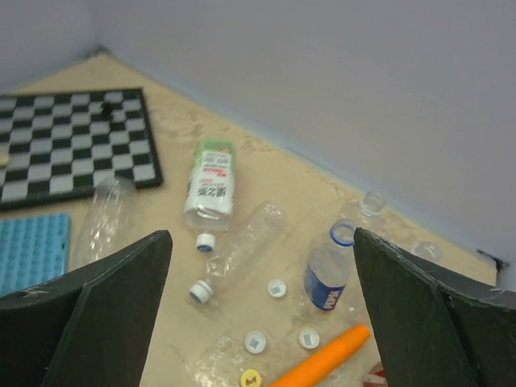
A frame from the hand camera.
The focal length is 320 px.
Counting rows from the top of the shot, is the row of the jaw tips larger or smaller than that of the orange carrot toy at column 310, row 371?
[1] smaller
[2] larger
[1]

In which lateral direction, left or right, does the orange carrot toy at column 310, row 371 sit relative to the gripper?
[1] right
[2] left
[1]

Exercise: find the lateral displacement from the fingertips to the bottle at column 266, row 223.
Right by 0.5 cm

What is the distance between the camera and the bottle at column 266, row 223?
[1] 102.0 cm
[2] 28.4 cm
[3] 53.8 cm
[3]

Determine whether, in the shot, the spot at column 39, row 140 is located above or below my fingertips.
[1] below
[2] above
[2]

